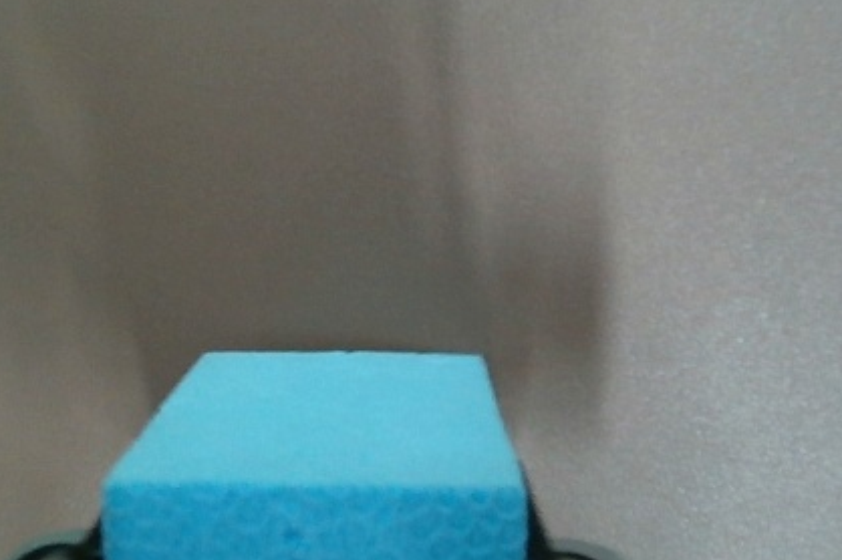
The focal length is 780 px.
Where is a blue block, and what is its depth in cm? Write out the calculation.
Position in the image: (315, 516)
Edge pixels: (103, 524), (526, 524)
Size in pixels = 526 − 103 = 423 px
Real size ≈ 5.7 cm
Depth = focal length × real size ÷ size in pixels = 780 × 5.7 ÷ 423 = 10.5 cm
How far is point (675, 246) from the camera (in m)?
0.15
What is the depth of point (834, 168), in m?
0.14
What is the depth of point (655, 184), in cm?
15.1
